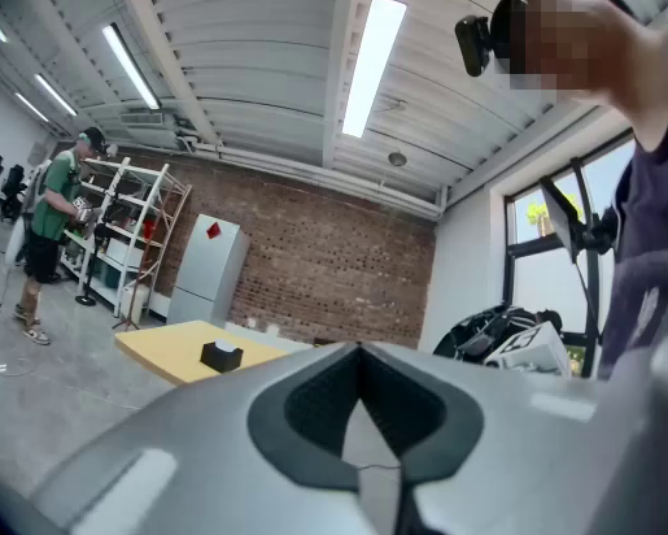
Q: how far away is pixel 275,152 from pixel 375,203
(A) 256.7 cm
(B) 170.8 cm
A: B
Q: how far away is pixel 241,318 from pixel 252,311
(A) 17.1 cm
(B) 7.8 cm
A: A
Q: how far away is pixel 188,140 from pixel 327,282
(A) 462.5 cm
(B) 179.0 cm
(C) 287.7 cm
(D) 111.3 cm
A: C
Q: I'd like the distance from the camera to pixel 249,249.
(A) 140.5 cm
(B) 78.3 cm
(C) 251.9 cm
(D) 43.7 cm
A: C
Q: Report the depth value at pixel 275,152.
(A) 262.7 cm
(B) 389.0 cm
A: A
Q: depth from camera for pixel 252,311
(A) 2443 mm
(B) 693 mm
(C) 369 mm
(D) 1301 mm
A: A
